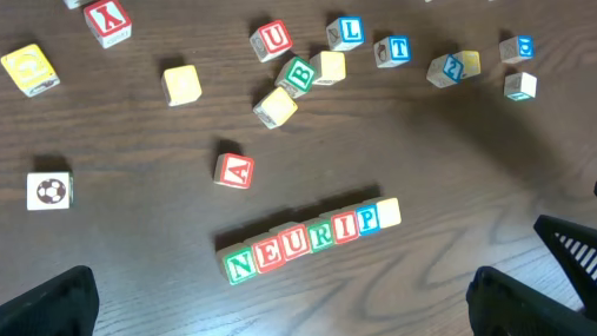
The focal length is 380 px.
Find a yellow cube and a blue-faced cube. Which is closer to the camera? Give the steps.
Yellow cube: pixel (180, 84), depth ≈ 36.2 cm
Blue-faced cube: pixel (345, 34), depth ≈ 43.6 cm
Depths: 36.2 < 43.6
Closer: yellow cube
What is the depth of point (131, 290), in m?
0.361
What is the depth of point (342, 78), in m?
0.433
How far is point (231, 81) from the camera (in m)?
0.414
